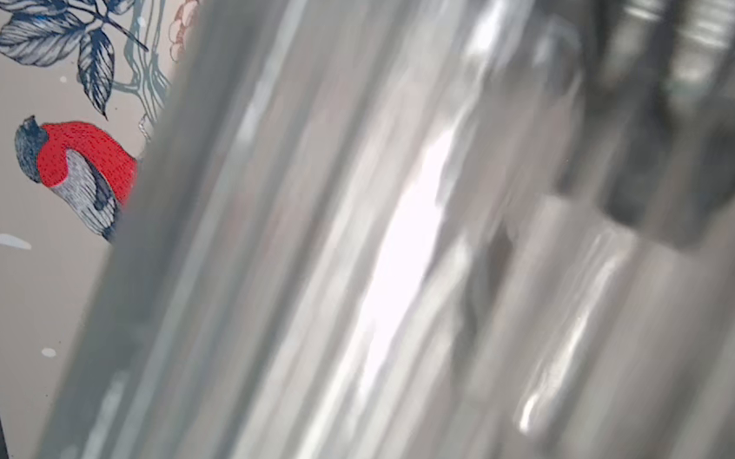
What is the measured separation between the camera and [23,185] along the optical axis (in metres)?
0.609

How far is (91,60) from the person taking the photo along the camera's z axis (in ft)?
1.847

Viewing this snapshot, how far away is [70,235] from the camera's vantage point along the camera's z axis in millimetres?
617

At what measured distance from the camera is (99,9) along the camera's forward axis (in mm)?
548

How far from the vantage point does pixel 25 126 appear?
59.1 centimetres

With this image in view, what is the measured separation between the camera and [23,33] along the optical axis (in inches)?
22.24

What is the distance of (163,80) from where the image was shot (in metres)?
0.560

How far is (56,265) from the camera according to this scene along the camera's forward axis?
628 millimetres

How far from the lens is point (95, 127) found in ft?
1.910
